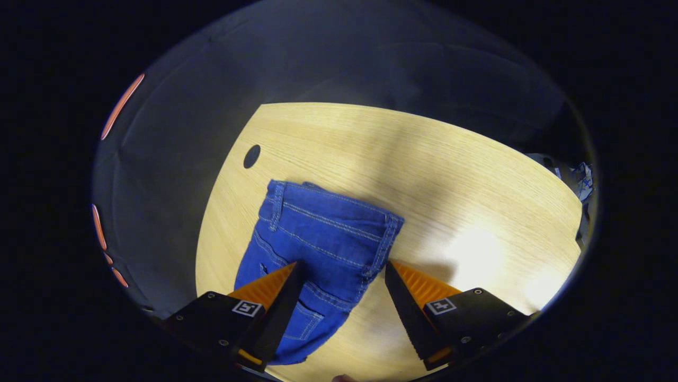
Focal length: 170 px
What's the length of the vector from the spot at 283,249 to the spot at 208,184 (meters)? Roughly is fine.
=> around 0.36 m
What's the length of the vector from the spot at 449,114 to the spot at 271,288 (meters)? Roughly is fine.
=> around 0.68 m
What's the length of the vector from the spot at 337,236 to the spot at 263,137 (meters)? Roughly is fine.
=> around 0.28 m
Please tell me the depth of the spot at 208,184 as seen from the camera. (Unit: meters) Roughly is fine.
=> around 0.36 m
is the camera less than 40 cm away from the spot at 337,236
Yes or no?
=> yes
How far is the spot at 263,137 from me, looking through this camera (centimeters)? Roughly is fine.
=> around 31 cm
